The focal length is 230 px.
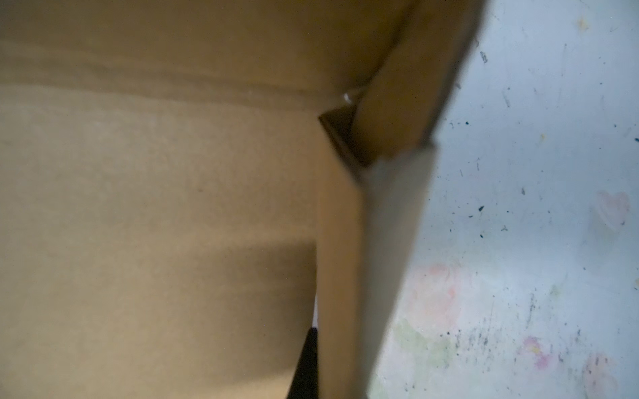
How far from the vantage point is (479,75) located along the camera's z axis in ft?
0.580

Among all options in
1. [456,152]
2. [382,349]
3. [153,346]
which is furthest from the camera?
[456,152]

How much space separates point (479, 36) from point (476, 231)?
14.0cm

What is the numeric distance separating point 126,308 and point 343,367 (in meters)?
0.105

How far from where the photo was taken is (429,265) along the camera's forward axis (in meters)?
0.160

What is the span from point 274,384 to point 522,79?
277mm

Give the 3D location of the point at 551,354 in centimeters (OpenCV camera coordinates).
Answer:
(17.9, 11.2, 17.0)

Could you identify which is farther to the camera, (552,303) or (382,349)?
(552,303)

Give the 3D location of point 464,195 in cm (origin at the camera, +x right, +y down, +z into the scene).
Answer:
(10.8, -0.2, 16.8)

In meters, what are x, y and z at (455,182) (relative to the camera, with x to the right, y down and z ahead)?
(0.100, -0.011, 0.167)

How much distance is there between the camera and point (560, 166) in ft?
0.599

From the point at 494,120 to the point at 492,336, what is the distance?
0.152 meters

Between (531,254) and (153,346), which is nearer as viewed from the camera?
(153,346)

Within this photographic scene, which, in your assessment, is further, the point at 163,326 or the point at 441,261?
the point at 441,261

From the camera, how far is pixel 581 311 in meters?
0.176

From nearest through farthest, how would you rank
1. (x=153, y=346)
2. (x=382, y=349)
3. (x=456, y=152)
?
(x=153, y=346), (x=382, y=349), (x=456, y=152)

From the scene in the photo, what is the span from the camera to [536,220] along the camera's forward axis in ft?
0.576

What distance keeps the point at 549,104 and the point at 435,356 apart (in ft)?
0.678

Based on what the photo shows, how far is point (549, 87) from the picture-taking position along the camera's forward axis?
18.7 cm

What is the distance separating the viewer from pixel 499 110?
6.99 inches

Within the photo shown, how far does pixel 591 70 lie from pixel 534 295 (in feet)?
0.608

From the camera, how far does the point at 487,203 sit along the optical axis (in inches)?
6.70

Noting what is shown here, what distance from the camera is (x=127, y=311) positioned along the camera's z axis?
107 millimetres
